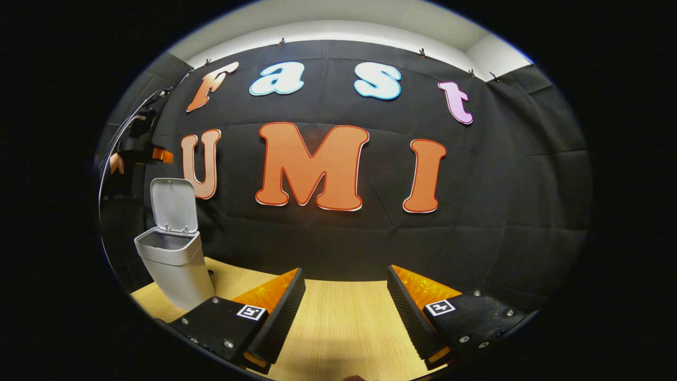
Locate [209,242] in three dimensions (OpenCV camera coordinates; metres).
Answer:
(-0.577, 0.239, 0.568)

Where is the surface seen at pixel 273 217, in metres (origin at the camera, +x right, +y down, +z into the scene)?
(-0.222, 0.089, 0.547)

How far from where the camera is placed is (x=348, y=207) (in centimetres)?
54.1

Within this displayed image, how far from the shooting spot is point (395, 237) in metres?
0.571

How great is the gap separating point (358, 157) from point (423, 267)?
1.884 feet

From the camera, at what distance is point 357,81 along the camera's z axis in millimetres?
499

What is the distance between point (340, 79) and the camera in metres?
0.498

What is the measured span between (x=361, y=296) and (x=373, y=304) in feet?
0.207

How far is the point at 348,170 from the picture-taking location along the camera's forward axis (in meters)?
0.523

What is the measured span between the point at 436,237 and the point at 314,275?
1.690ft

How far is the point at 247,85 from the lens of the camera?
1.596 ft

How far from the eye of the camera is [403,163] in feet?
1.763

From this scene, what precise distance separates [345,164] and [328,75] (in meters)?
0.414

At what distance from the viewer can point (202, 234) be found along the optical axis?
0.549 metres

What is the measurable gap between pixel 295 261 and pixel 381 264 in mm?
327

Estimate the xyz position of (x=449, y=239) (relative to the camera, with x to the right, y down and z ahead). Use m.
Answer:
(0.469, 0.216, 0.584)

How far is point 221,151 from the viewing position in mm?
509

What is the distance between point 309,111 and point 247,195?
15.36 inches
